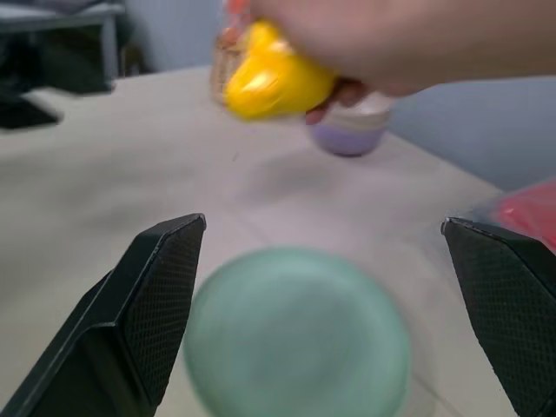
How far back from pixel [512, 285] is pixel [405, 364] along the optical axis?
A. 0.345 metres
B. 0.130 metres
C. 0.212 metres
C
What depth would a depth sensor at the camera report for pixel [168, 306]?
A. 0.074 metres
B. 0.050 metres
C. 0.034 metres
A
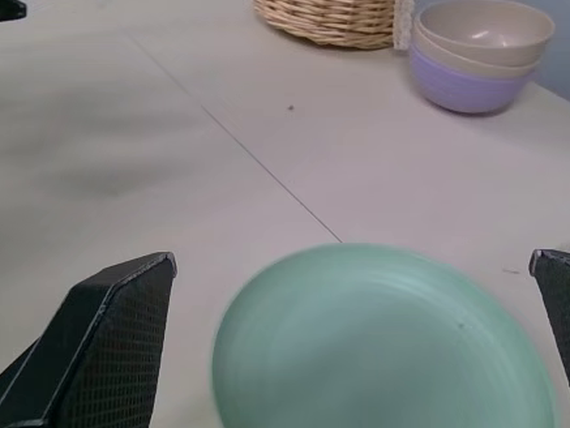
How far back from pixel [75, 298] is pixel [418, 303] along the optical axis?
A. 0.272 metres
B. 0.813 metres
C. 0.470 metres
A
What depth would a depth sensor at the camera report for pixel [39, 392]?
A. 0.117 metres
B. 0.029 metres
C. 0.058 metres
C
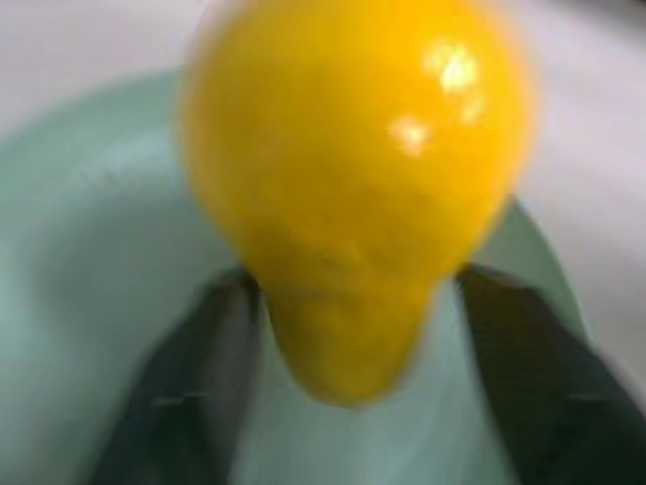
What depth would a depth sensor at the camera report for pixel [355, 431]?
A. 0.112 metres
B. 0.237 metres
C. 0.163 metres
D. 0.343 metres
A
